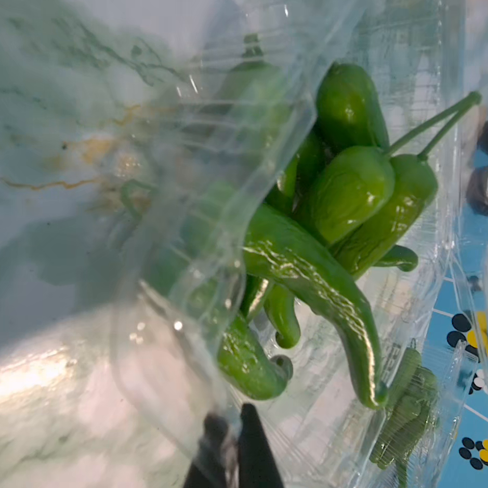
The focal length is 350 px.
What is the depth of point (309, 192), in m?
0.129
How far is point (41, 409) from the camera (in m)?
0.097
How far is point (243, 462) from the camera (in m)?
0.073
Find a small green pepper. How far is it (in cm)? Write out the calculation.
Position in the image: (349, 194)
Edges: (323, 170), (372, 216)
Size in pixels = sqrt((372 - 323)^2 + (216 - 170)^2) = 67 px
True size: about 2.3 cm
Distance = focal length * true size / size in pixels = 350 * 2.3 / 67 = 12.0 cm
